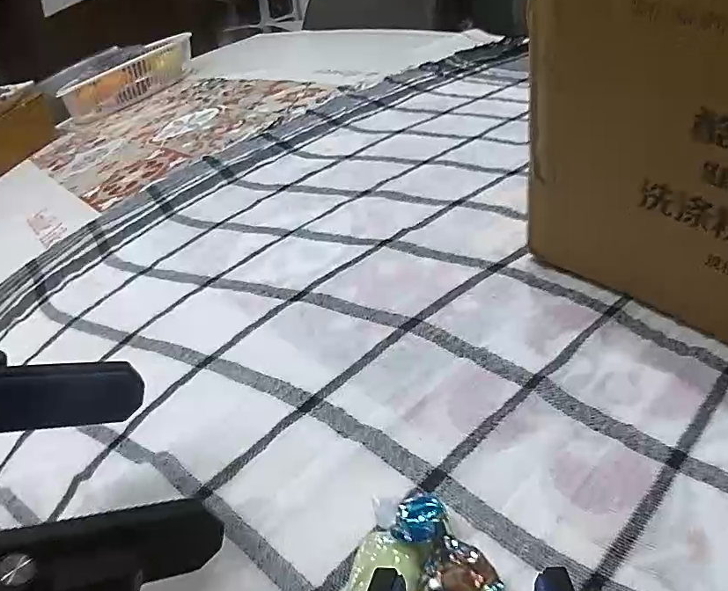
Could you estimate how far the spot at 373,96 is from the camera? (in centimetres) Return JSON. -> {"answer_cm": 51.2}
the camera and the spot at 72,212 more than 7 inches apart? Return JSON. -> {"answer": true}
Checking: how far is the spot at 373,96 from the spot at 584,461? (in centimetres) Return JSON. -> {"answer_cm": 43.9}
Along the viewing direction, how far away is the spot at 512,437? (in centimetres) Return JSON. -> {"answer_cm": 17.1}
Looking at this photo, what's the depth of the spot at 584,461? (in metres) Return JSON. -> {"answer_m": 0.157}
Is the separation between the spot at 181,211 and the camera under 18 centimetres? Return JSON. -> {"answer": false}
